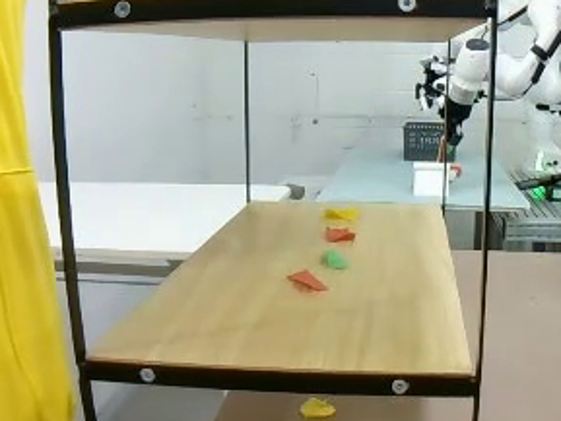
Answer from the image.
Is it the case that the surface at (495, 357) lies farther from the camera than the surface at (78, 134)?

No.

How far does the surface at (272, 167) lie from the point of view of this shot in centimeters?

368.0 cm.

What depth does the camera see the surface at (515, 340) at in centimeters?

74.1 cm.

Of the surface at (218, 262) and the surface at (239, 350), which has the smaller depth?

The surface at (239, 350).

